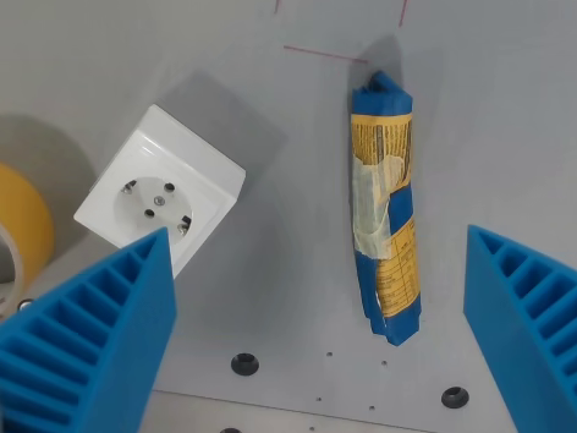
| the blue bag at <384, 208> width (centimeters) | 3 |
| true length of the blue bag at <384, 208> (centimeters) | 16 |
| camera range to the white socket box at <161, 192> (centimeters) | 39 |
| the blue bag at <384, 208> depth (centimeters) | 40 |
